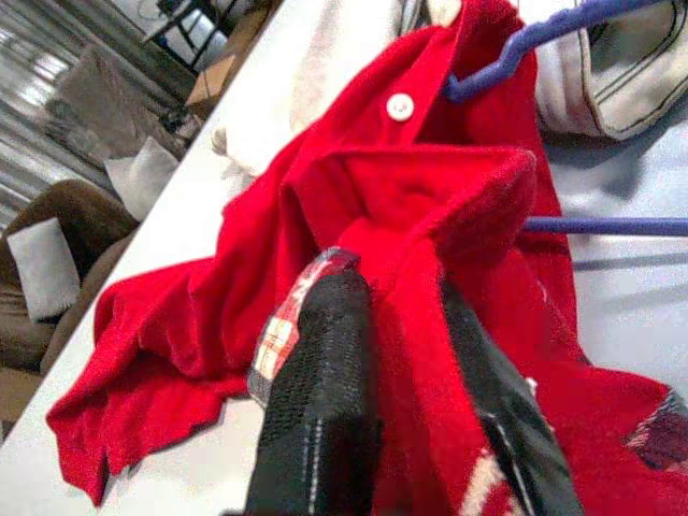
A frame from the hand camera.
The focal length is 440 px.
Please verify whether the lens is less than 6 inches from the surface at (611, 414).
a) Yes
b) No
a) Yes
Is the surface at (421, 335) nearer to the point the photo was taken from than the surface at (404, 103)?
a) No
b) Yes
b) Yes
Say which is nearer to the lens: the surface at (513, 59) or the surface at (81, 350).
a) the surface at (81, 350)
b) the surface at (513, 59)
b) the surface at (513, 59)
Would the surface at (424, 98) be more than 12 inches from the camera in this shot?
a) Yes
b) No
b) No
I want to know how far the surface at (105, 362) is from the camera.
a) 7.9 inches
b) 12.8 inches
b) 12.8 inches
